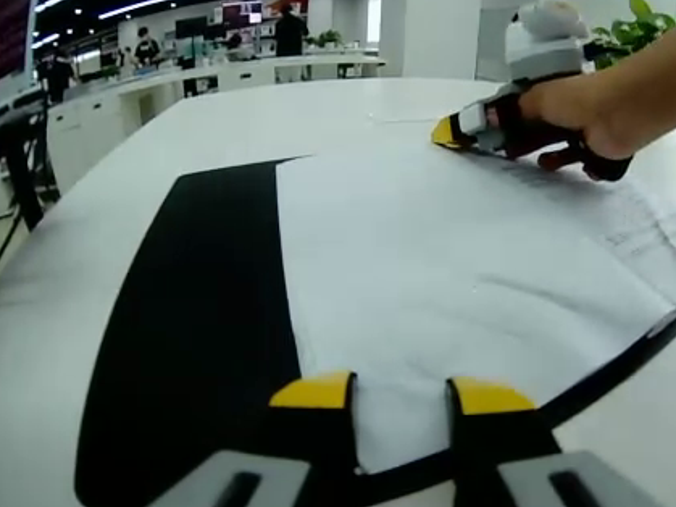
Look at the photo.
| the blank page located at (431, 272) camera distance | 17.4 centimetres. |
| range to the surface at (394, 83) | 84.6 centimetres. |
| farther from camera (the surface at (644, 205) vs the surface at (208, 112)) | The surface at (208, 112). |
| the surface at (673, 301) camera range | 11.7 centimetres. |
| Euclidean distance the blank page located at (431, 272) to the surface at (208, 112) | 63.3 centimetres. |
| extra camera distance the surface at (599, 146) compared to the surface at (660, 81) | 5.9 centimetres. |
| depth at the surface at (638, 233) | 17.2 centimetres. |
